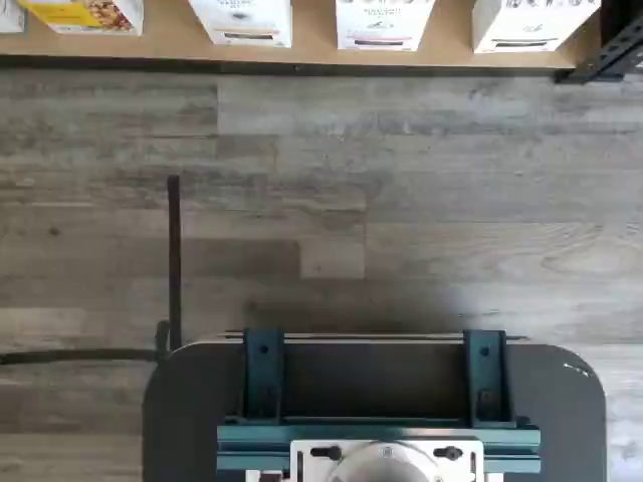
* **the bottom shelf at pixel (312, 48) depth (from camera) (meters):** 0.926
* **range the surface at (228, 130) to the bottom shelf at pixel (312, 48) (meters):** 0.193
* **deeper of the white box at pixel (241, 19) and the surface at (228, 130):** surface at (228, 130)
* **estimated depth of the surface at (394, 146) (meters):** 0.991
